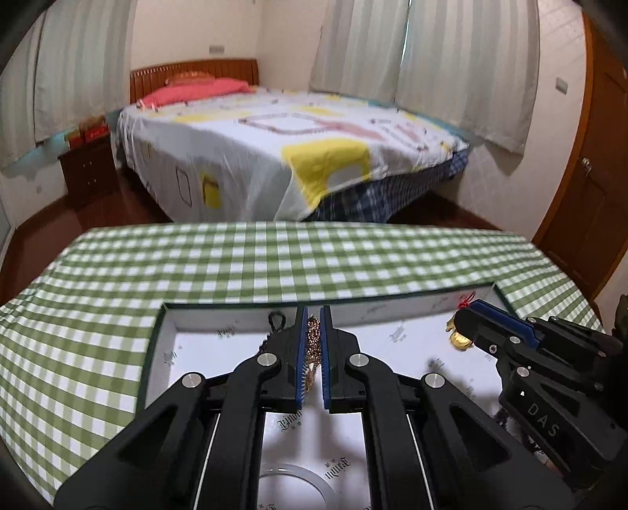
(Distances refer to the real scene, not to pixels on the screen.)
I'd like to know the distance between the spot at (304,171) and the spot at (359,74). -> 1.592 meters.
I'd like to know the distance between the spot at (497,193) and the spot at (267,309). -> 1.679 meters.
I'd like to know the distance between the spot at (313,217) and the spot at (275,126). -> 0.271 meters.
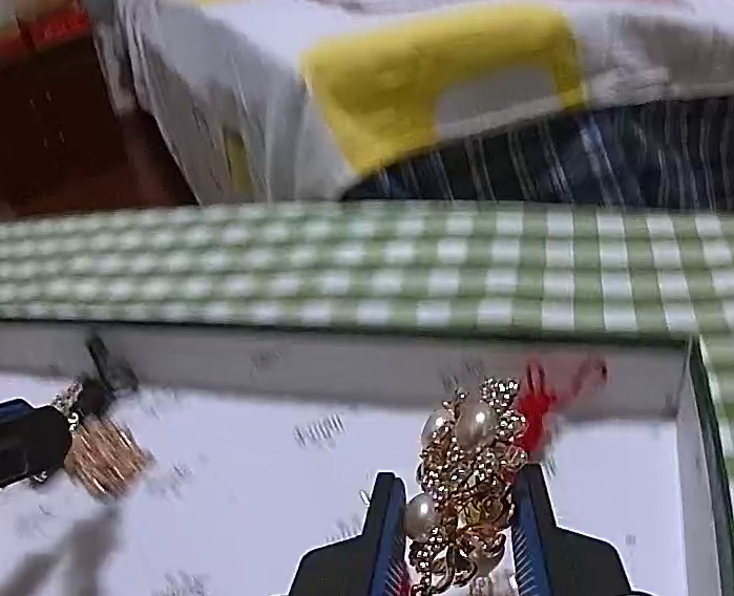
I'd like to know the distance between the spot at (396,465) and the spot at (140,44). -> 1.594 meters.
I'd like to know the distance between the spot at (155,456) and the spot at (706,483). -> 0.191 meters.
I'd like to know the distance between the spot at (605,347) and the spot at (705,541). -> 0.073 meters.
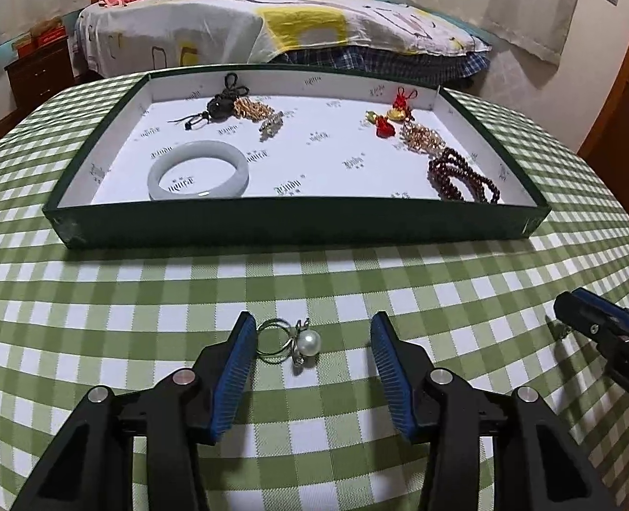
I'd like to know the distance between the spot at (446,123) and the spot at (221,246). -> 0.277 meters.
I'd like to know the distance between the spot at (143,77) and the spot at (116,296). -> 0.233 meters.
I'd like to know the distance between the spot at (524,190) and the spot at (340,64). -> 0.505 meters.
